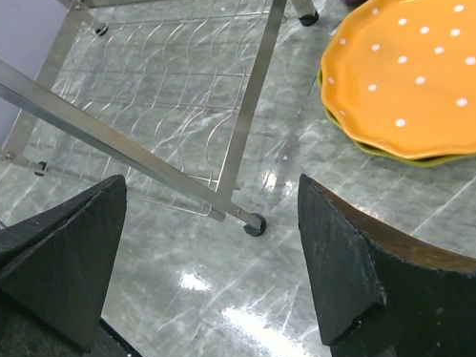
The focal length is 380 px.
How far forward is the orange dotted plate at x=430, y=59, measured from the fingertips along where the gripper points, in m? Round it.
0.20 m
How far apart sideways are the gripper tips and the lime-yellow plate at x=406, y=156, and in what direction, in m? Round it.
Right 0.16 m
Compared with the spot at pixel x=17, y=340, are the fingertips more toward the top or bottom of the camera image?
Top
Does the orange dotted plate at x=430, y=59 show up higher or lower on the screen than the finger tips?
Higher
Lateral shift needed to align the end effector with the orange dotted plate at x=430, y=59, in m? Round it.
Right 0.20 m
